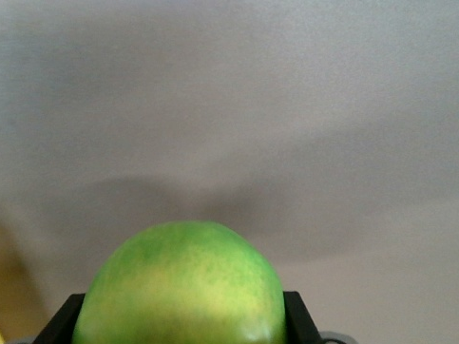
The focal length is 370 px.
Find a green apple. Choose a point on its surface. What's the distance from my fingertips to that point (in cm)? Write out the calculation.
Where the fingertips would meet: pixel (185, 302), depth ≈ 16.4 cm
Green apple: pixel (182, 315), depth ≈ 10.9 cm
Ahead = object depth - fingertip depth = 10.9 - 16.4 = -5.5 cm
Right of the fingertips ≈ 0.3 cm
Down from the fingertips ≈ -1.6 cm
Total distance = √(ahead² + right² + down²) = √((-5.5)² + 0.3² + (-1.6)²) = 5.7 cm
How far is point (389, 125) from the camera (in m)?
0.200
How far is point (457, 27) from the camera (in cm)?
17.8
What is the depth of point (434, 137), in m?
0.203
